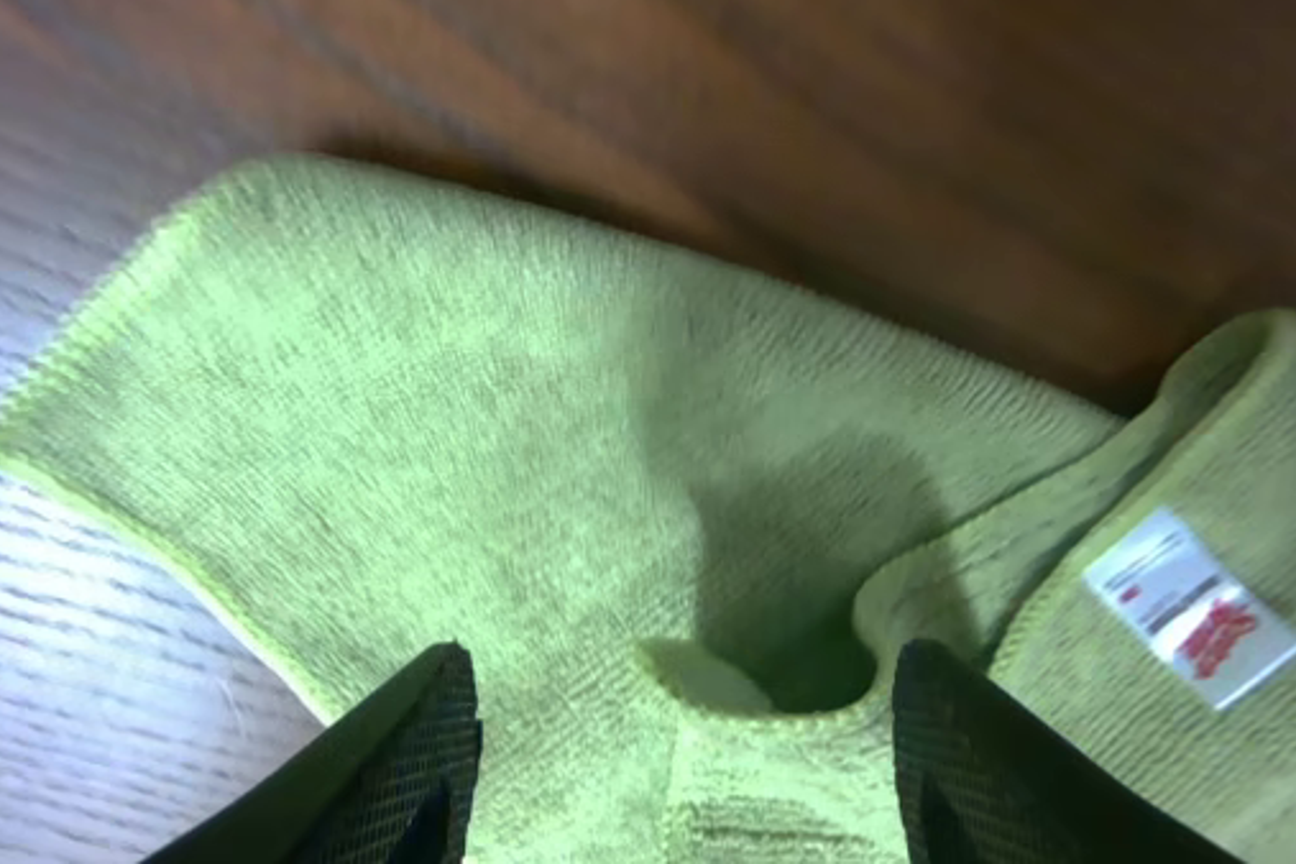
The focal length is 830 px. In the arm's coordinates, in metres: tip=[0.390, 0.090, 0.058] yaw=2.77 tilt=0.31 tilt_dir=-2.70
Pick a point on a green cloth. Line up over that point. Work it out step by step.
Green cloth: pixel (446, 415)
Where the gripper would land: (605, 523)
Offset right in the image ≈ -0.028 m
Offset up in the image ≈ 0.021 m
Image right, in the arm's axes = (cos(yaw), sin(yaw)) = (cos(2.77), sin(2.77)) = (-0.932, 0.363)
Image up, in the arm's axes = (-sin(yaw), cos(yaw)) = (-0.363, -0.932)
Move = offset right × image right + offset up × image up = -0.028 × (-0.932, 0.363) + 0.021 × (-0.363, -0.932) = (0.018, -0.030) m
New position = tip + move = (0.390, 0.090) + (0.018, -0.030) = (0.408, 0.060) m
Length of the move = √(0.018² + (-0.030)²) = 0.035 m
Lined up before the move (within 0.02 m)? 0.035 ≥ 0.02, so no
